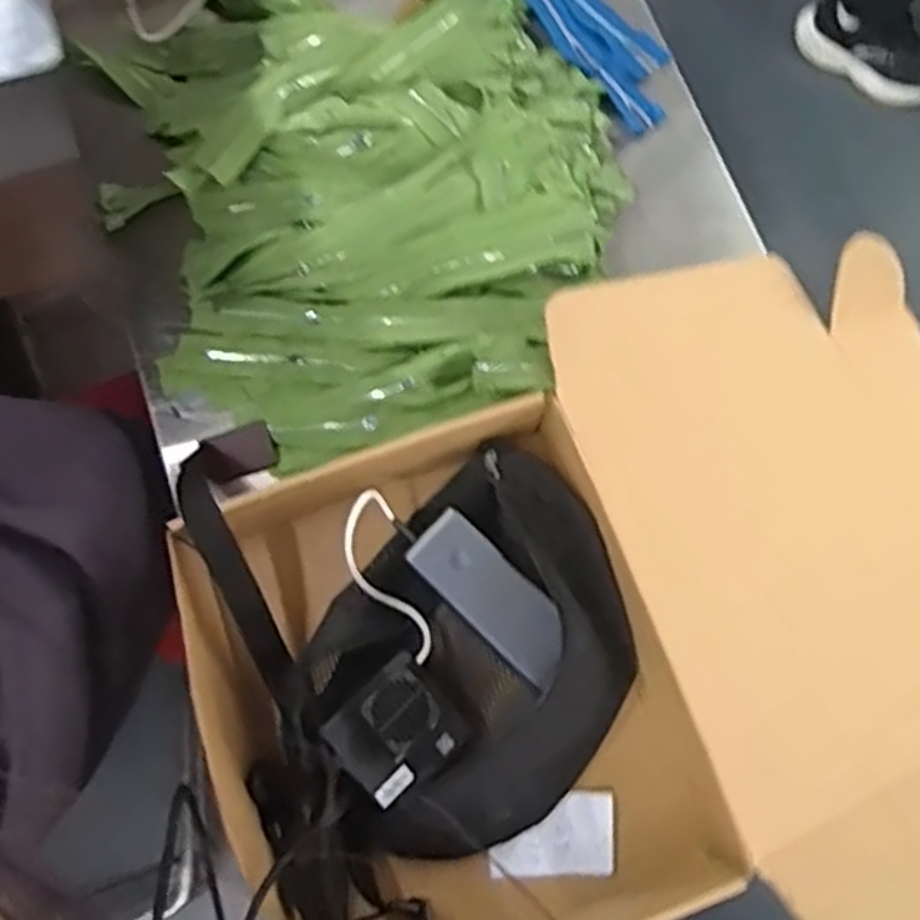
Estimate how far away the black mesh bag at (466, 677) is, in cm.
57.6
